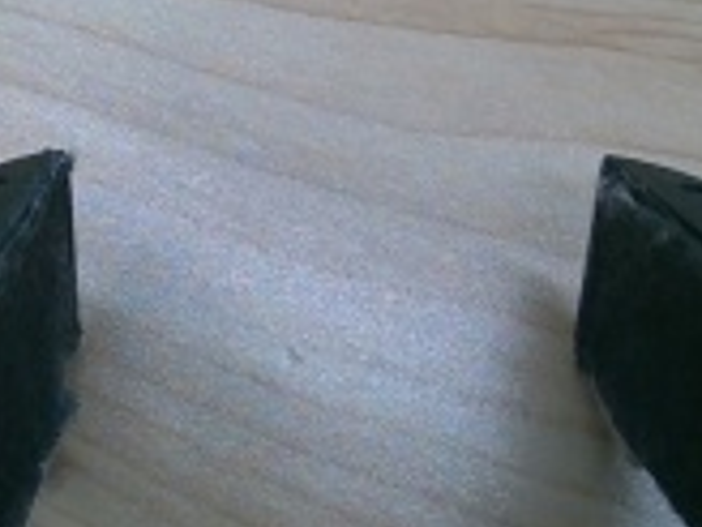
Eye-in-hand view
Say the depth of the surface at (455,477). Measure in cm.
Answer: 10.2 cm
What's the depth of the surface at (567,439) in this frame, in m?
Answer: 0.105 m
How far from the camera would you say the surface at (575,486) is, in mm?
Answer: 103 mm
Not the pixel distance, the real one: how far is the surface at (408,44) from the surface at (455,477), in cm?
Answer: 5.7 cm
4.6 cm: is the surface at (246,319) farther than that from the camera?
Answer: yes
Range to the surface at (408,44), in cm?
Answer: 12.5 cm
